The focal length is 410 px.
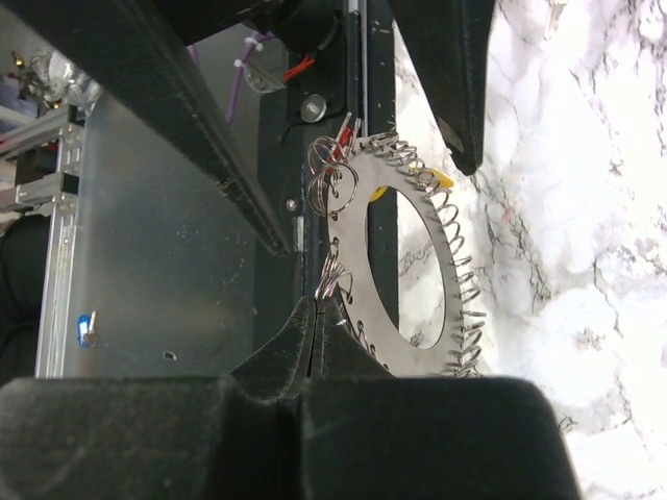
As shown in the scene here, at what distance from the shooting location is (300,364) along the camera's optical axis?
0.281 feet

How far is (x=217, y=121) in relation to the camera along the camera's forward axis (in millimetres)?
107

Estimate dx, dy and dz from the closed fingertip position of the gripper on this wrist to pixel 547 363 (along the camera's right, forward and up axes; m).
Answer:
(0.157, 0.142, -0.060)

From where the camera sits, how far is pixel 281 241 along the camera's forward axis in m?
0.132

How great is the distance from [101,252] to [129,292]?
0.098m

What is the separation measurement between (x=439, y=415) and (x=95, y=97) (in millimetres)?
765

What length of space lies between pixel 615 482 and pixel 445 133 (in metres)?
0.268

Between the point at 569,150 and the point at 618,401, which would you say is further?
the point at 569,150

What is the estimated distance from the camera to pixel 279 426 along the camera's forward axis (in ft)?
0.156

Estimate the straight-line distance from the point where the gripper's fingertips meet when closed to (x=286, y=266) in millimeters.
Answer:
274

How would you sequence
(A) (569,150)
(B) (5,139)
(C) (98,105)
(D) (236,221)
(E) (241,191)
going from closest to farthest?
1. (E) (241,191)
2. (A) (569,150)
3. (D) (236,221)
4. (C) (98,105)
5. (B) (5,139)

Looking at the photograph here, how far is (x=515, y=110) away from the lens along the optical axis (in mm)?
323

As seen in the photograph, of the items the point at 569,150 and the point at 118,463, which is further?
the point at 569,150

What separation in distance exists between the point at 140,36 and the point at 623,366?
0.319m

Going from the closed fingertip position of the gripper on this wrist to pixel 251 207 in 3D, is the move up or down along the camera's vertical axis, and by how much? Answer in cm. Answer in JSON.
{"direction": "up", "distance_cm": 3.2}

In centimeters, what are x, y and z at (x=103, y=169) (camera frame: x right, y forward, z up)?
(-35.9, 62.6, 12.8)

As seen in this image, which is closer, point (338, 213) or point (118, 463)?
point (118, 463)

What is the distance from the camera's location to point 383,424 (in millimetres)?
31

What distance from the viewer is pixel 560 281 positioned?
0.293m

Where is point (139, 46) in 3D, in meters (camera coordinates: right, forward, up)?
(-0.042, 0.085, 0.043)

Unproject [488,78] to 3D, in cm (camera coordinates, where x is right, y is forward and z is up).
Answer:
(12.6, 33.7, 14.4)

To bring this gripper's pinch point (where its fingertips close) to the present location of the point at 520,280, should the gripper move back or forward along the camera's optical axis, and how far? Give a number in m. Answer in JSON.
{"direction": "forward", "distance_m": 0.157}

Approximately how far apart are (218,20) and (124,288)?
51.0 cm

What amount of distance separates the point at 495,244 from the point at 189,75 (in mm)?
276

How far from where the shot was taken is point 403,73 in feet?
1.246

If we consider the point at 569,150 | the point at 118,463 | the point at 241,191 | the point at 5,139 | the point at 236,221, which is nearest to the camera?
the point at 118,463

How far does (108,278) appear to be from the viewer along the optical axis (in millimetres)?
582
